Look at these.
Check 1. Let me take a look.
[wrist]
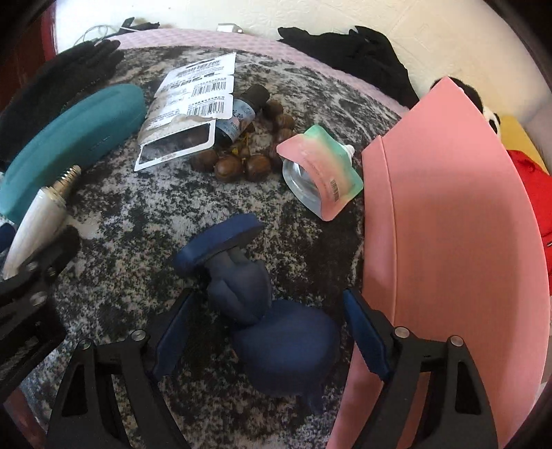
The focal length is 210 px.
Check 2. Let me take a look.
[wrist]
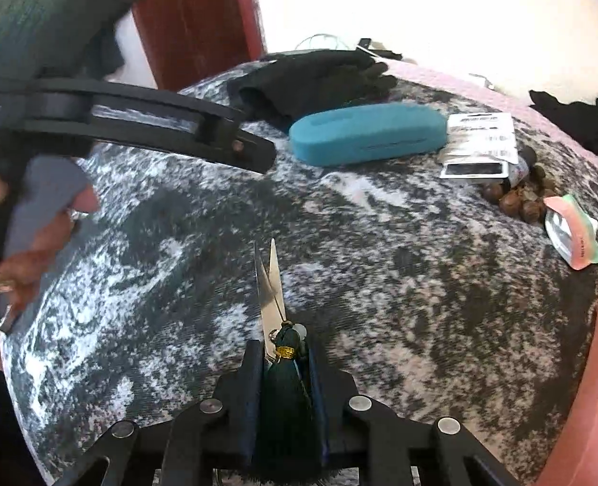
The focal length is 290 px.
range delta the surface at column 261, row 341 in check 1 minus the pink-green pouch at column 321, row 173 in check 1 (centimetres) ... -7
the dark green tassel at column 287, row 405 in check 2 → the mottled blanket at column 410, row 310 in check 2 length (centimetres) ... 10
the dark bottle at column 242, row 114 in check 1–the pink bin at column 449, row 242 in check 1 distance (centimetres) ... 16
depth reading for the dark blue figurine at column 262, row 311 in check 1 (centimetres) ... 9
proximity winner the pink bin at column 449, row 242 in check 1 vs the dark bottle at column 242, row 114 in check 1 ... pink bin
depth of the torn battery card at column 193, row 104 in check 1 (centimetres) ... 13
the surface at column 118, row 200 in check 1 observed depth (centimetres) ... 12
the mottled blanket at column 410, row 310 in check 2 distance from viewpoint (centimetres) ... 16
